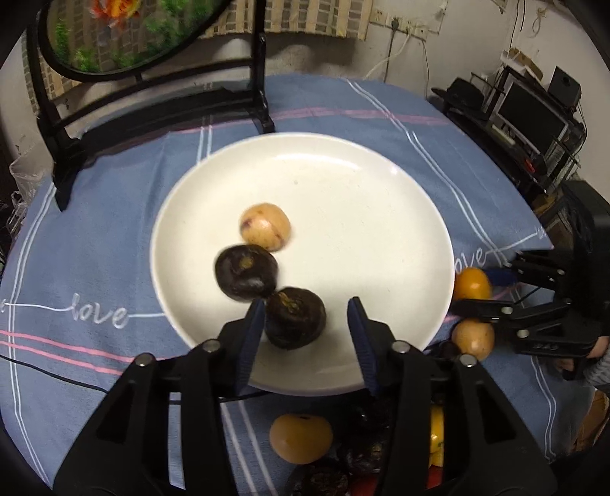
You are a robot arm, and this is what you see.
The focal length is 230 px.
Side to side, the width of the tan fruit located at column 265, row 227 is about 0.043 m.
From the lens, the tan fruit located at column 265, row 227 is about 0.175 m away.
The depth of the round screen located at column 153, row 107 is 0.244 m.
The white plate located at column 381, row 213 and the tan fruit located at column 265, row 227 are 0.120 m apart.
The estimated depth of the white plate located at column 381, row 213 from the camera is 0.228 m.
